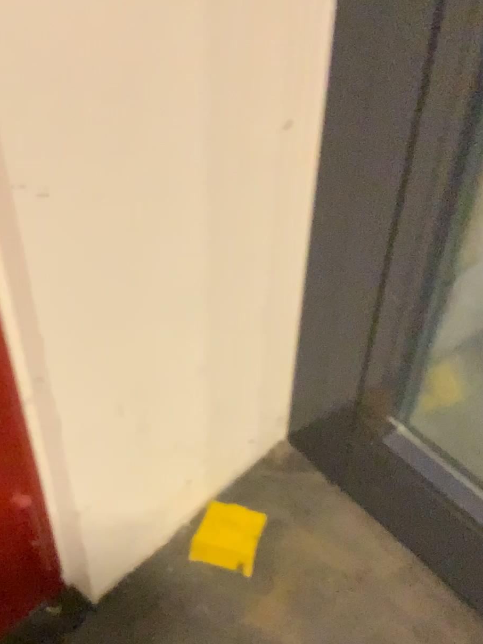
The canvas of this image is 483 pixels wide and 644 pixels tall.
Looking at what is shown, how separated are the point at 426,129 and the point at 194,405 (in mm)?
519

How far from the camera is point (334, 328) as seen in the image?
52.1 inches

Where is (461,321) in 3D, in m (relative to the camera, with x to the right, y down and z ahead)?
(0.44, 0.00, 1.76)

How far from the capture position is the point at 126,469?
1.22 metres

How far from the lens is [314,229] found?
1251 mm

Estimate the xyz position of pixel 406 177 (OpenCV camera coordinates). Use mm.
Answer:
(197, -173, 1059)

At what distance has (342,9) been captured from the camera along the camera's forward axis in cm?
101

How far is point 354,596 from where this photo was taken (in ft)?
4.49

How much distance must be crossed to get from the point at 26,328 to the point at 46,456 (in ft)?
0.78

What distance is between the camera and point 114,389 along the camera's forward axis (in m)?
1.09

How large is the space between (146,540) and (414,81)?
0.82 metres

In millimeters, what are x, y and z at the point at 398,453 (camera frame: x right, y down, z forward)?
(241, 202, 1332)

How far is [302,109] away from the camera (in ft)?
3.59

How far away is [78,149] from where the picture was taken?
0.83m

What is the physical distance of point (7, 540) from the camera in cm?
116

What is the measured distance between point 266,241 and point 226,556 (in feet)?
1.75

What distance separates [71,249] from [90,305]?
3.6 inches
